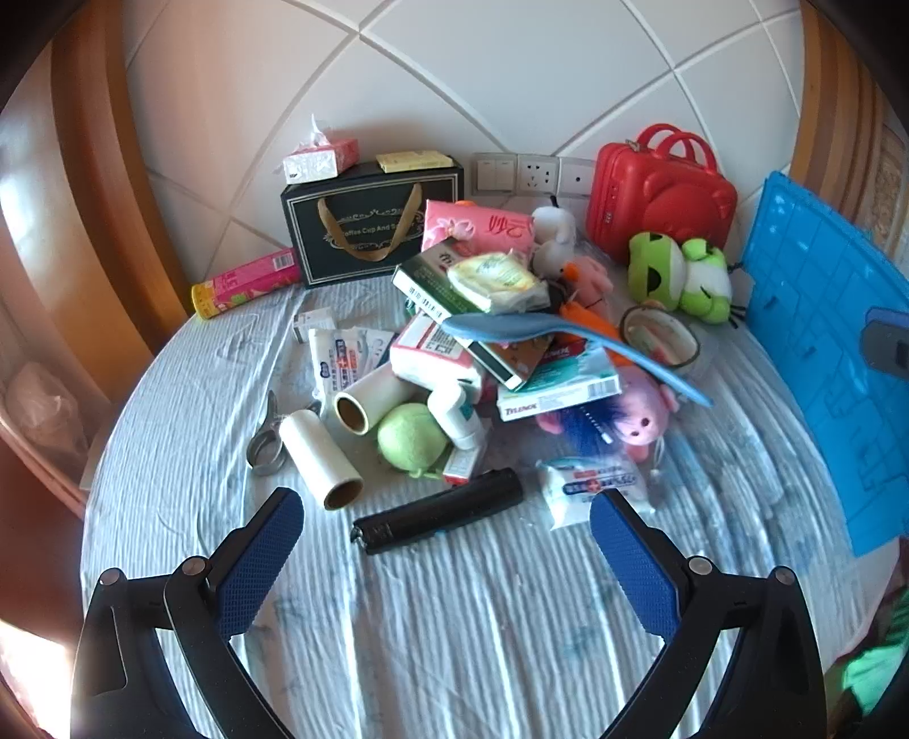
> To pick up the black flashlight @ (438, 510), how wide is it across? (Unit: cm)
About 3.3 cm.
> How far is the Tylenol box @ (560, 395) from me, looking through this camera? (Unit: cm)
The Tylenol box @ (560, 395) sits about 28.5 cm away.
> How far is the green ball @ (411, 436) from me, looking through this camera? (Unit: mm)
Around 313 mm.
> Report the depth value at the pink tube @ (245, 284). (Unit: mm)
Its depth is about 510 mm.
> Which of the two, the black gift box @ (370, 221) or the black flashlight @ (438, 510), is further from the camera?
The black gift box, I'd say.
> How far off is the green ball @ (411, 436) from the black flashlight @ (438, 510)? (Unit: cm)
I get 7.1 cm.
